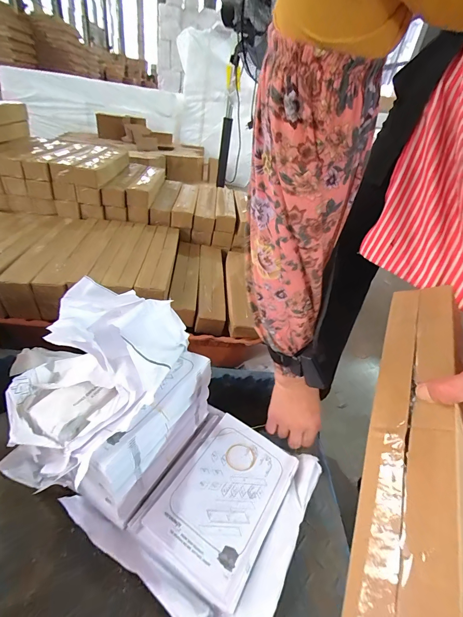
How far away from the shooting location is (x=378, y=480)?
0.897 ft

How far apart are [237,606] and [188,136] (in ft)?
8.398

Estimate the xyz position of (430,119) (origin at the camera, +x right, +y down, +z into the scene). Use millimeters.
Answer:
(268, -256, 405)

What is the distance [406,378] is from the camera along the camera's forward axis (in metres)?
0.340

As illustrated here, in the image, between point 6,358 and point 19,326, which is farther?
point 19,326

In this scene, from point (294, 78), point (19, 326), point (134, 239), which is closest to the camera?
point (294, 78)

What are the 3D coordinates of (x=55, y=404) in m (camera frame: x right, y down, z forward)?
(-0.232, 0.126, 0.396)

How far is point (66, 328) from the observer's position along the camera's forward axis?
1.327ft

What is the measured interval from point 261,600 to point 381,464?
0.238 meters

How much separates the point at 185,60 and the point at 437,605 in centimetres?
271.2

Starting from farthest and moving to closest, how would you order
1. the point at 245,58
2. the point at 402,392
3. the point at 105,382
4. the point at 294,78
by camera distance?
the point at 245,58 > the point at 105,382 > the point at 402,392 > the point at 294,78

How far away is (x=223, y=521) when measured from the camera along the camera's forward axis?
413 millimetres

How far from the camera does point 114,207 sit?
1.007m

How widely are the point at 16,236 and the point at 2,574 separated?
73.6cm

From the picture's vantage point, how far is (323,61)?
0.199 m

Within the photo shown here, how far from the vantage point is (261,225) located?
1.007 ft

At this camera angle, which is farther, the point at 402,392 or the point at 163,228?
the point at 163,228

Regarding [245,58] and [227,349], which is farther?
[245,58]

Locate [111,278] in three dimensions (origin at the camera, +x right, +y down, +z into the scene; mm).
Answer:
(-297, -74, 743)

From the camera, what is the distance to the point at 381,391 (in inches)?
13.52

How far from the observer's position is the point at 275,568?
0.380 metres

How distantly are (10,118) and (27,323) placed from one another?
81.5cm

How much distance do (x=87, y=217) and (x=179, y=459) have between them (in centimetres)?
88.1
